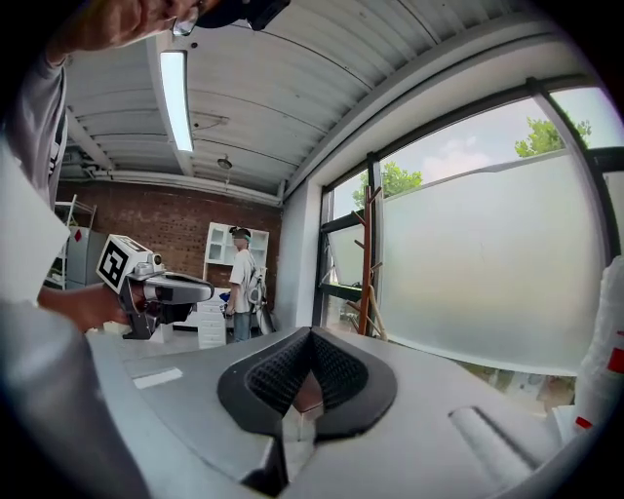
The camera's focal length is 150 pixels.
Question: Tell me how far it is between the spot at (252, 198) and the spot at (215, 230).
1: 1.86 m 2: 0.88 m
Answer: 2

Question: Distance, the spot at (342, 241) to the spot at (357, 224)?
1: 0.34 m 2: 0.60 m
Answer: 1

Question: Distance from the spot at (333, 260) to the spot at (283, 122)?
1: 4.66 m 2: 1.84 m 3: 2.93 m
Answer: 2

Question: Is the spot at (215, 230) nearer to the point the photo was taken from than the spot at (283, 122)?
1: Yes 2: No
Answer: 2

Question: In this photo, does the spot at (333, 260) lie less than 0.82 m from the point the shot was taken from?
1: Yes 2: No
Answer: 2

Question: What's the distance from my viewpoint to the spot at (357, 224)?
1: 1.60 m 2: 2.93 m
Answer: 1

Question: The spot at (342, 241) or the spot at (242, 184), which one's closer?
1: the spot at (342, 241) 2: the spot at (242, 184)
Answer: 1

